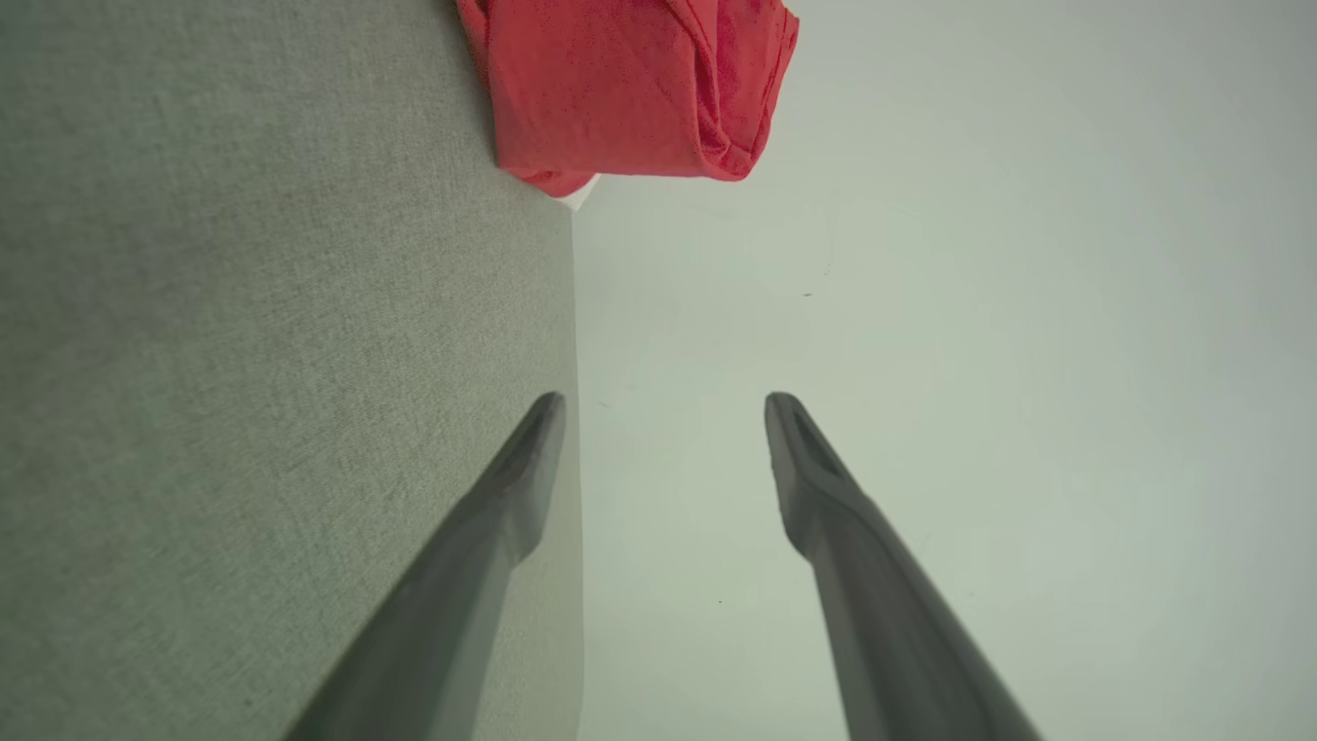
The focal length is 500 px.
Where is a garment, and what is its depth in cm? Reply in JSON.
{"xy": [627, 93], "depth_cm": 18.3}
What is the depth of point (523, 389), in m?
0.29
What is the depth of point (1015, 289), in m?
0.54
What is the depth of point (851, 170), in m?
0.50
